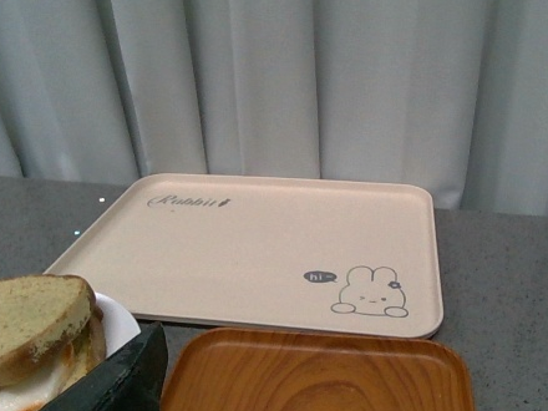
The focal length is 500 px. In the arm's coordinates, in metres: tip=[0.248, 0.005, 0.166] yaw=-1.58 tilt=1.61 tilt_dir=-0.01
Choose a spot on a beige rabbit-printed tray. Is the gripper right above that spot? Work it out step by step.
Beige rabbit-printed tray: pixel (333, 255)
Where the gripper would land: below the image
Error right in the image ≈ -0.003 m
Error up in the image ≈ 0.358 m
Image right, in the arm's axes = (cos(yaw), sin(yaw)) = (cos(-1.58), sin(-1.58)) = (-0.009, -1.000)
Image up, in the arm's axes = (-sin(yaw), cos(yaw)) = (1.000, -0.009)
Move = error right · image right + error up · image up = -0.003 · (-0.009, -1.000) + 0.358 · (1.000, -0.009) = (0.358, 0.000) m
New position = tip + move = (0.248, 0.005) + (0.358, 0.000) = (0.606, 0.005) m
Distance to move = √(0.358² + 0.000²) = 0.358 m
Lined up (within 0.02 m)? 0.358 ≥ 0.02, so no
